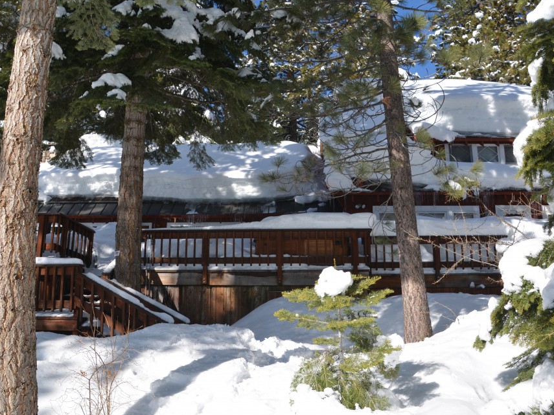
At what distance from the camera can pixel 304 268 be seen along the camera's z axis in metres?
12.1

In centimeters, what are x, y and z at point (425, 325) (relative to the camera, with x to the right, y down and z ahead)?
(239, 190, 811)

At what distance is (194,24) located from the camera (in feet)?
33.4

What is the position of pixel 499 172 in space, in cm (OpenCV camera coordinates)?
(678, -107, 1544)

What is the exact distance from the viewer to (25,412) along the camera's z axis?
485 cm

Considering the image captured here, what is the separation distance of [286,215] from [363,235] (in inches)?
82.4

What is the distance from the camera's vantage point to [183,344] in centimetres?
795

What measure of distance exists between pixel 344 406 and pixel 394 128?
506cm

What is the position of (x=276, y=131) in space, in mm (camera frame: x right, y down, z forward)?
(-15, -1628, 10693)

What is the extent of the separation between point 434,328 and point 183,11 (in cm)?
797

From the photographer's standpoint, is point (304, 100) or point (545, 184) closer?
point (545, 184)

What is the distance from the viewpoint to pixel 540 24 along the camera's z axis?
14.8 feet

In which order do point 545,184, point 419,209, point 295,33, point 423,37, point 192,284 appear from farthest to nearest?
point 419,209
point 192,284
point 295,33
point 423,37
point 545,184

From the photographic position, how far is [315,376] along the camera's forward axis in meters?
5.16

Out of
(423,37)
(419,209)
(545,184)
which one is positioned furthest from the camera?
(419,209)

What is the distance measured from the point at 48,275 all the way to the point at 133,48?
4746 millimetres

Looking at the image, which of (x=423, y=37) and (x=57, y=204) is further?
(x=57, y=204)

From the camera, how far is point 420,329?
8.10m

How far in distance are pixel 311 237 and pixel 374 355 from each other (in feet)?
24.6

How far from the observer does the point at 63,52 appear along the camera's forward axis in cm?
996

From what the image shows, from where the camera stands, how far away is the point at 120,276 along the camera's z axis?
10.8m

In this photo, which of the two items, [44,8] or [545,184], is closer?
[545,184]

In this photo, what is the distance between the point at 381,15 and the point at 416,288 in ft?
15.2
